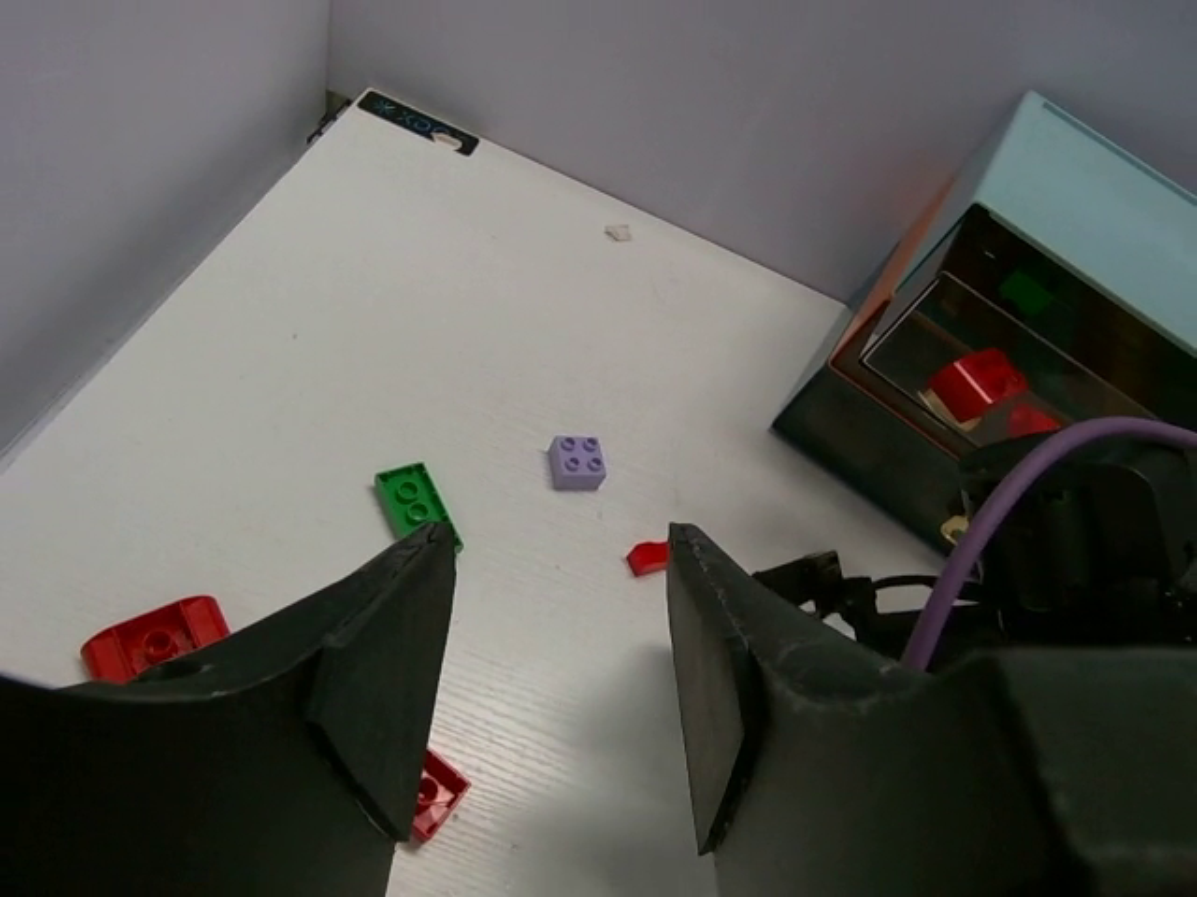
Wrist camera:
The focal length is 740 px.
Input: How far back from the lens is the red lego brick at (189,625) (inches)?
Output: 14.2 inches
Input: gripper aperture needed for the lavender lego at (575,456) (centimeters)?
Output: 3.7 centimeters
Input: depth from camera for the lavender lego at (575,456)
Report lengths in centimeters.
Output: 49.4 centimeters
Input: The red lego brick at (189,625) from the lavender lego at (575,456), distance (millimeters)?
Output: 246 millimeters
